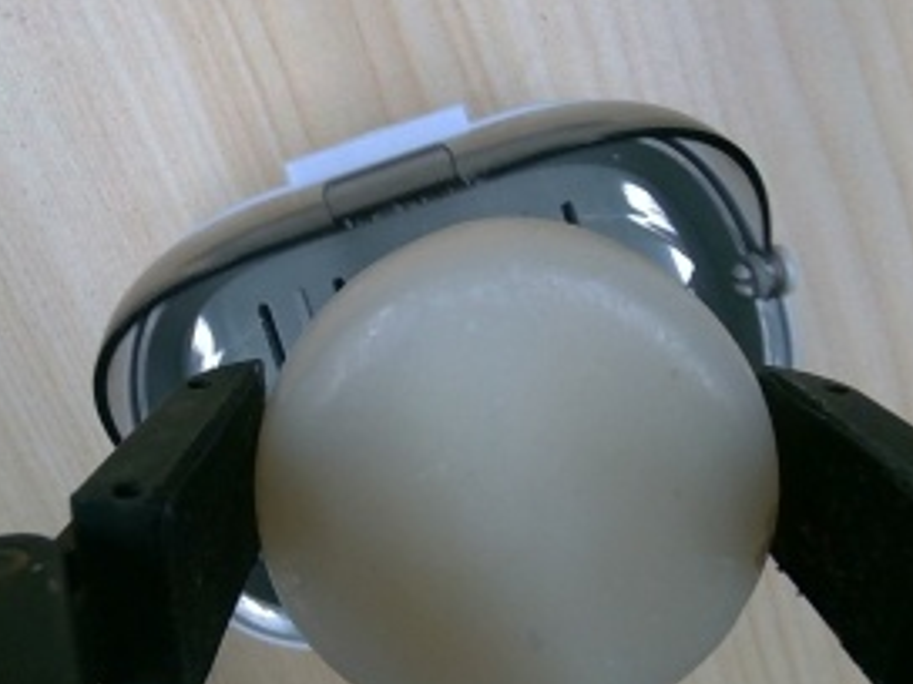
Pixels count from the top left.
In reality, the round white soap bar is six centimetres wide.
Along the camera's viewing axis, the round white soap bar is eight centimetres out.
